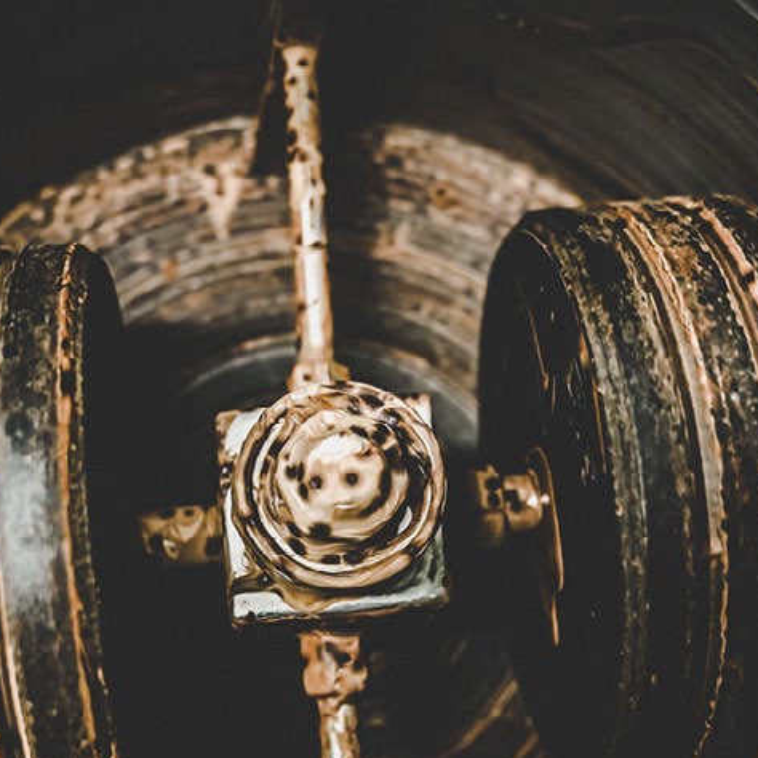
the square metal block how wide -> Roughly 7.4 cm.
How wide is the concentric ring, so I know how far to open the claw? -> Roughly 6.3 cm.
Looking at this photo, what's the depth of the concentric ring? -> Roughly 39.6 cm.
